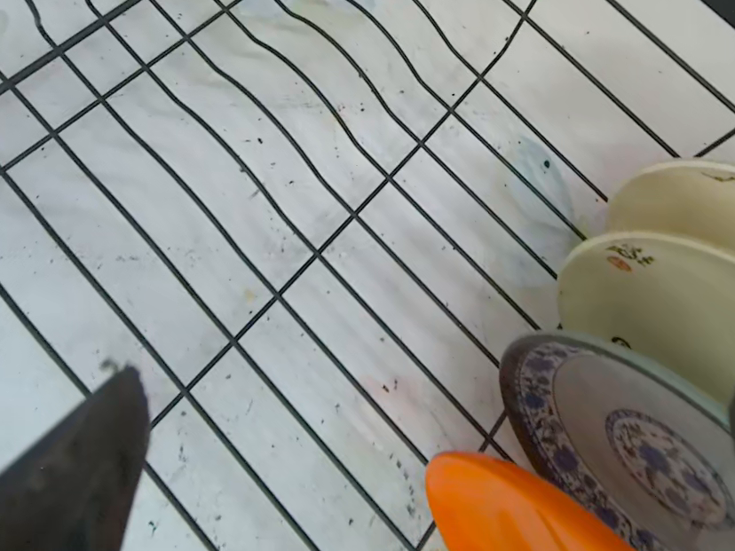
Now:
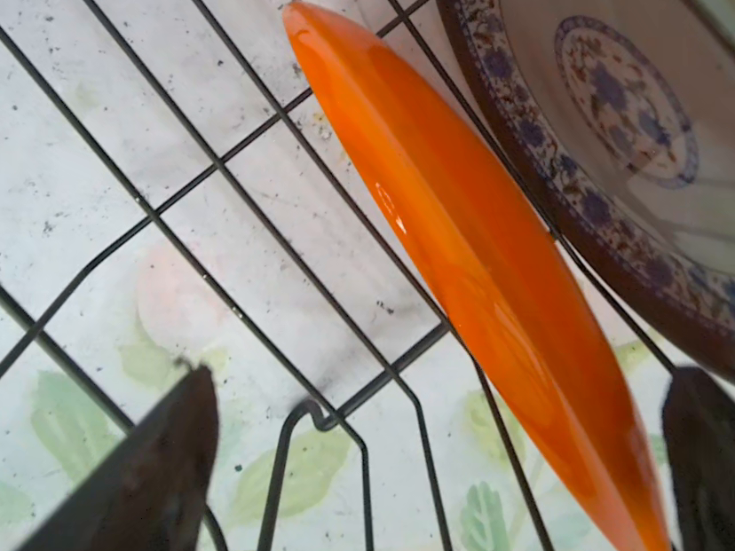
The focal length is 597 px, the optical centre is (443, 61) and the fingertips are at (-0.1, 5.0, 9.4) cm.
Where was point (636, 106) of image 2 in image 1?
[677, 468]
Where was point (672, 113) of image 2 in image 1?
[703, 467]
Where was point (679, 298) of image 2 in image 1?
out of view
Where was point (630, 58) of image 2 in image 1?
[662, 432]
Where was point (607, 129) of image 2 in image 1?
[664, 493]
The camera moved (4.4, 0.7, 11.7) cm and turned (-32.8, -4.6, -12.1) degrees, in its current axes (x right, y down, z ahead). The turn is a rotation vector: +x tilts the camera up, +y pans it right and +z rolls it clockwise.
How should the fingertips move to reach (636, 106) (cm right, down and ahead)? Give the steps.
In image 1: (677, 468)
Lens distortion: small, but non-square pixels can throw off triangulation
Depth by eye ≈ 16.2 cm
Right of the camera = (x − centre x) × depth ÷ focal length = (636 − 443) × 16.2 ÷ 597 = 5.2 cm
Down from the camera = (y − centre y) × depth ÷ focal length = (106 − 61) × 16.2 ÷ 597 = 1.2 cm
From the fingertips = (right, down, depth) − fingertips = (5.2, 1.2, 16.2) − (-0.1, 5.0, 9.4) = (5.3, -3.8, 6.8) cm
Between the fingers? no
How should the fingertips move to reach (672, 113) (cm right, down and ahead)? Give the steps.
In image 1: (703, 467)
Lens distortion: small, but non-square pixels can throw off triangulation
Depth by eye ≈ 14.8 cm
Right of the camera = (x − centre x) × depth ÷ focal length = (672 − 443) × 14.8 ÷ 597 = 5.7 cm
Down from the camera = (y − centre y) × depth ÷ focal length = (113 − 61) × 14.8 ÷ 597 = 1.3 cm
From the fingertips = (right, down, depth) − fingertips = (5.7, 1.3, 14.8) − (-0.1, 5.0, 9.4) = (5.8, -3.7, 5.4) cm
Between the fingers? no
